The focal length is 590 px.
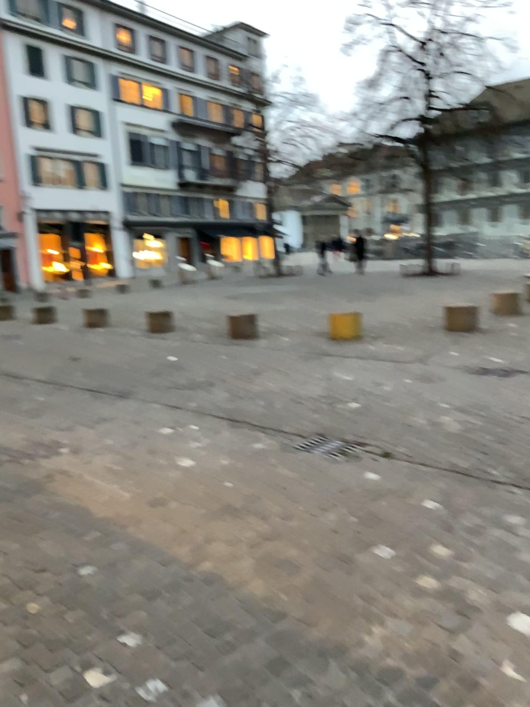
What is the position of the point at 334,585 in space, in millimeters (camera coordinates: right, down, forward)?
(300, 1023, 2521)

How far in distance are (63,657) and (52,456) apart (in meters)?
2.51

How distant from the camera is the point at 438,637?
7.02 ft

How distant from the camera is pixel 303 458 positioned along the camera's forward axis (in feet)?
13.8

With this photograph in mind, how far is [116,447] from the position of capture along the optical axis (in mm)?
4613

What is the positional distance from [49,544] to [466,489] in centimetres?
235

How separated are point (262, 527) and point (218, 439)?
65.7 inches

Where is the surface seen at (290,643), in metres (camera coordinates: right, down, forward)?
(0.09, 1.08, 2.15)

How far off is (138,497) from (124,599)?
3.75ft

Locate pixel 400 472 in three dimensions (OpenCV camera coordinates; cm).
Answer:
(88, 82, 382)

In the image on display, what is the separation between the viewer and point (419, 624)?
222 centimetres

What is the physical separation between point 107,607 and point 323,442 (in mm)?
2409

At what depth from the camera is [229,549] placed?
2.89 metres

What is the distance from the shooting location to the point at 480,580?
8.20ft

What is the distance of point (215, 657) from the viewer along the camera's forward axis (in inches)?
82.0

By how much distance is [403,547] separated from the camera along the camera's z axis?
2826mm

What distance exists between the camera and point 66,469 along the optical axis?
4.15 meters
